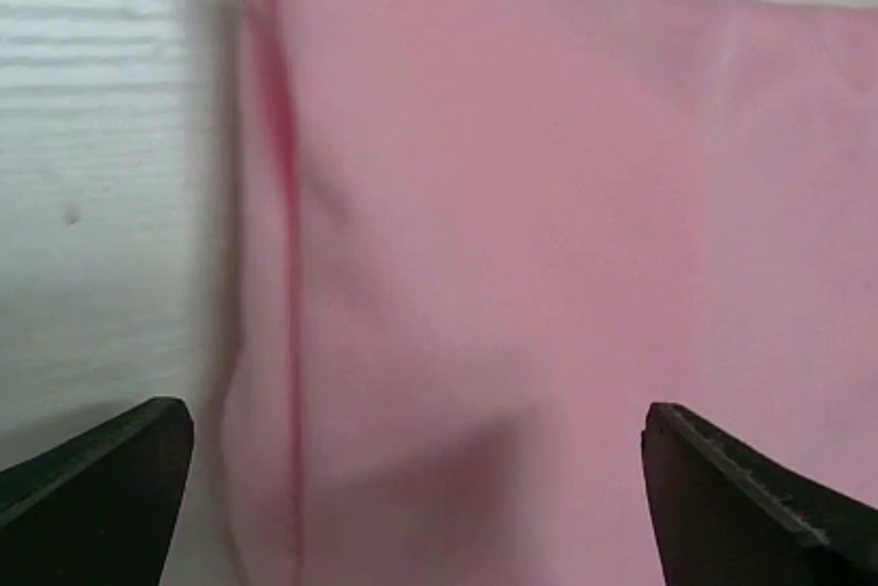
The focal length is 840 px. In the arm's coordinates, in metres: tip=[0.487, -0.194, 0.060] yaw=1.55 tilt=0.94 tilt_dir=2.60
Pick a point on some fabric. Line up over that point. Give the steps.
Fabric: pixel (416, 446)
Spot straight below the gripper: (353, 398)
Gap right in the picture ≈ 0.015 m
Gap up in the picture ≈ -0.012 m
Picture right, in the arm's axes = (cos(yaw), sin(yaw)) = (cos(1.55), sin(1.55)) = (0.021, 1.000)
Picture up, in the arm's axes = (-sin(yaw), cos(yaw)) = (-1.000, 0.021)
Move = gap right × picture right + gap up × picture up = 0.015 × (0.021, 1.000) + (-0.012) × (-1.000, 0.021) = (0.012, 0.015) m
New position = tip + move = (0.487, -0.194) + (0.012, 0.015) = (0.499, -0.179) m
Distance to move = √(0.012² + 0.015²) = 0.019 m
Lined up already (within 0.02 m)? 0.019 < 0.02, so yes
